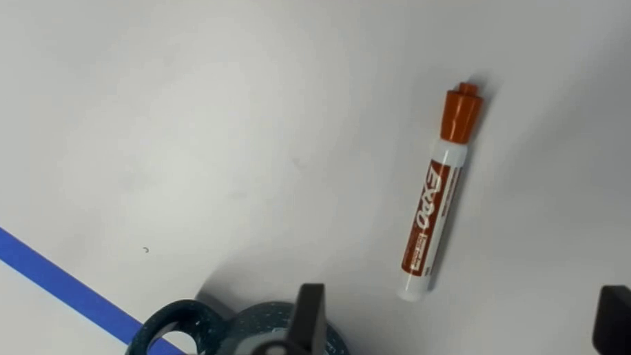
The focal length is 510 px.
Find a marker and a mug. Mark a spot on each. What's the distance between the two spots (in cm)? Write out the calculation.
Marker: pixel (462, 107), depth ≈ 25.0 cm
Mug: pixel (226, 339), depth ≈ 28.8 cm
Offset across the image ≈ 17.6 cm
Depth offset = 28.8 − 25.0 = 3.8 cm
Total distance = √(offset across the image² + depth offset²) = √(17.6² + 3.8²) = 18.0 cm
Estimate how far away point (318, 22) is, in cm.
25.7
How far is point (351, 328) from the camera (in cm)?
32.2
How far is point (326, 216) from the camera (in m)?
0.296
